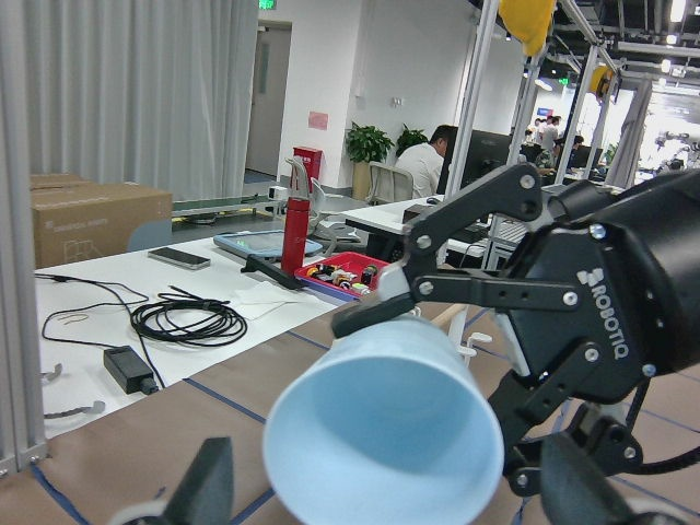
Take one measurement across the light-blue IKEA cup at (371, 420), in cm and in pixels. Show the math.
True size ≈ 9.1 cm
Opposite edges: (268, 420), (497, 420)
Size in the image = 497 - 268 = 229 px
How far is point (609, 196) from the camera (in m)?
0.232
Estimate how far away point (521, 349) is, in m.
0.217
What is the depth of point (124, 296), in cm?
114.2
